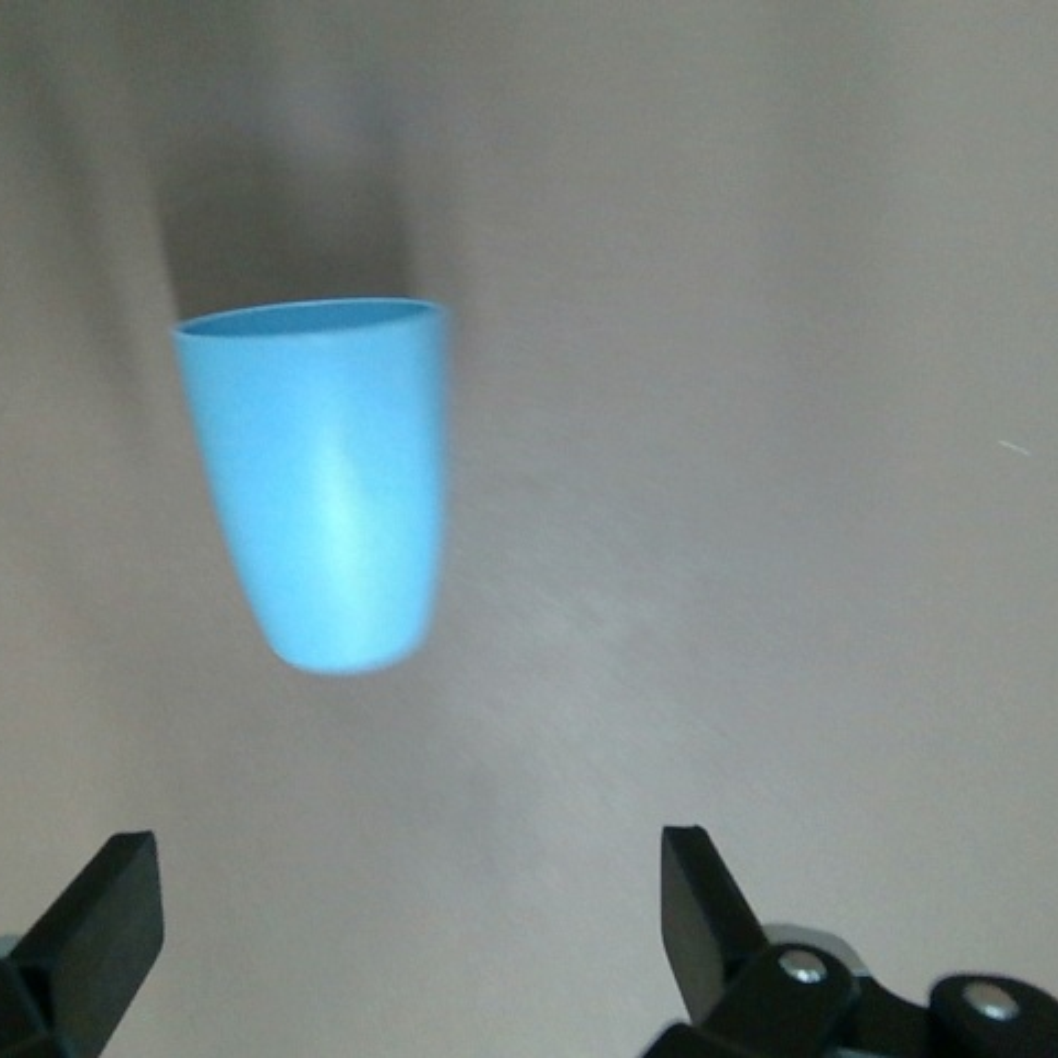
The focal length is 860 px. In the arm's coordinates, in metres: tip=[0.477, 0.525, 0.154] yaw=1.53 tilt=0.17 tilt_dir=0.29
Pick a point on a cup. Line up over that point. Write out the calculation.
Cup: at (322, 479)
Going straight down, the gripper lands at: (410, 639)
Offset right in the image ≈ -0.020 m
Offset up in the image ≈ 0.056 m
Image right, in the arm's axes = (cos(yaw), sin(yaw)) = (cos(1.53), sin(1.53)) = (0.041, 0.999)
Image up, in the arm's axes = (-sin(yaw), cos(yaw)) = (-0.999, 0.041)
Move = offset right · image right + offset up · image up = -0.020 · (0.041, 0.999) + 0.056 · (-0.999, 0.041) = (-0.057, -0.018) m
Goal = tip + move = (0.477, 0.525) + (-0.057, -0.018) = (0.420, 0.507) m
Length of the move = √((-0.057)² + (-0.018)²) = 0.060 m
Already lined up (within 0.02 m)? 0.060 ≥ 0.02, so no
